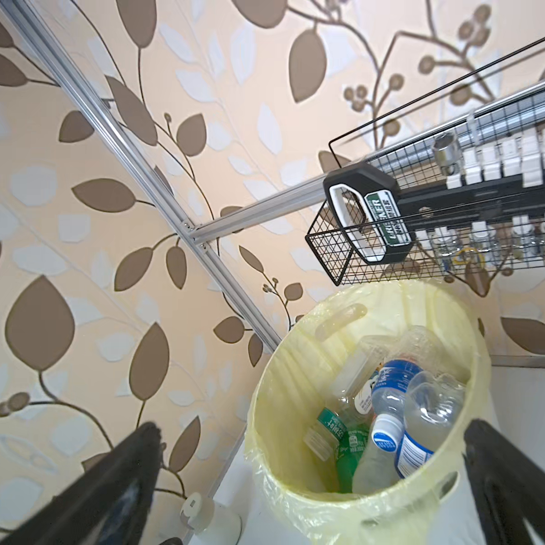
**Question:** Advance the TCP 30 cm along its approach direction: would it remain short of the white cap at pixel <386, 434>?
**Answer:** no

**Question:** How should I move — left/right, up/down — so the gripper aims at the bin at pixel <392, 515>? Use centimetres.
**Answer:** right by 6.2 cm, down by 17.8 cm

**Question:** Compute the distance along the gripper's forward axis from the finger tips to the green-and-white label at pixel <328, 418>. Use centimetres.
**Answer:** 24.5 cm

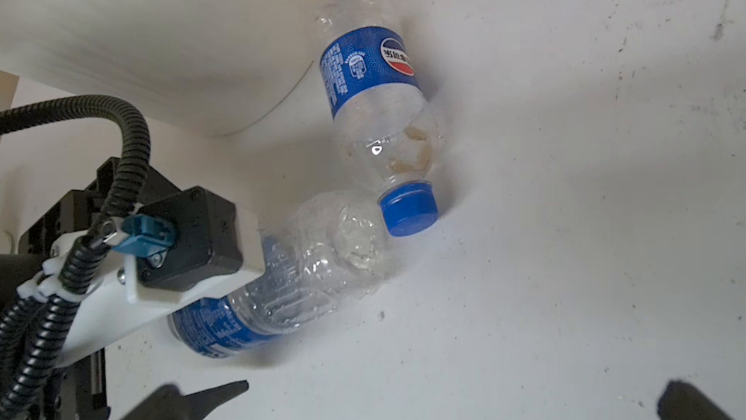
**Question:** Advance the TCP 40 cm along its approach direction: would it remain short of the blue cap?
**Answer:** no

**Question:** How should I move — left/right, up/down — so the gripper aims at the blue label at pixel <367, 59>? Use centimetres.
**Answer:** left by 3.2 cm, up by 0.6 cm

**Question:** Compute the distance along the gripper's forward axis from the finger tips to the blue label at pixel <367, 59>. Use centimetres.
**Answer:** 20.4 cm

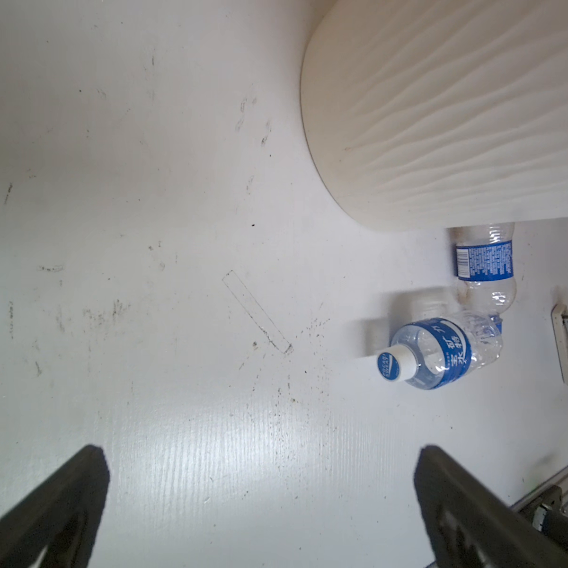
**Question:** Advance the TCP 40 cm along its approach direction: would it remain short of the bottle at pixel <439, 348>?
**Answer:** no

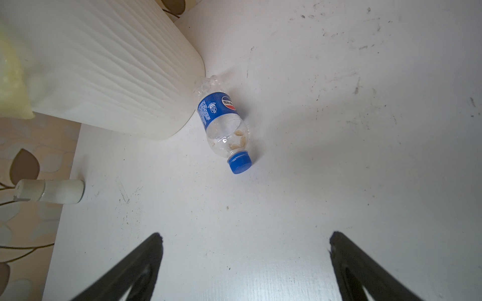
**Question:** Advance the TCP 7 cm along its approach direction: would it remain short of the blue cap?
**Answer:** yes

